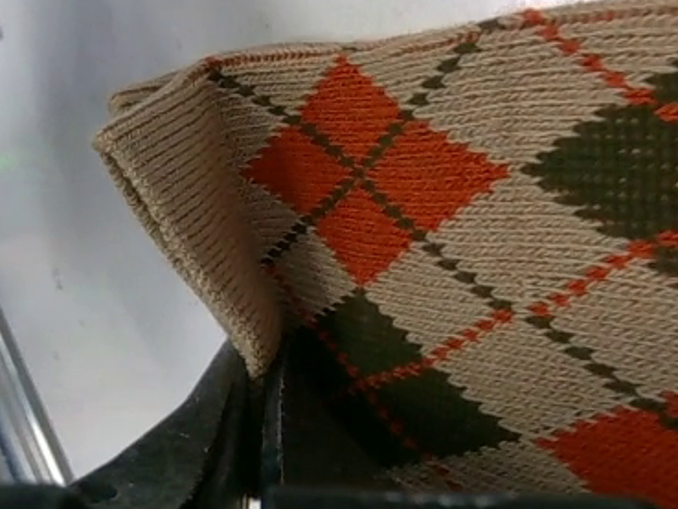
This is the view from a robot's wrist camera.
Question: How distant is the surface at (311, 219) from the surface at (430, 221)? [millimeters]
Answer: 26 millimeters.

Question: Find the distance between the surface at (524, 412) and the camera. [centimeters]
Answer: 10.0 centimeters.

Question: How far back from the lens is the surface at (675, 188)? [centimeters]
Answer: 8.0 centimeters.

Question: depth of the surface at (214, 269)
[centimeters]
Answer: 12.2 centimeters.

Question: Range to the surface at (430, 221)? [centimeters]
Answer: 10.5 centimeters.

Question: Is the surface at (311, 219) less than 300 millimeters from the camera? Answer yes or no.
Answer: Yes.

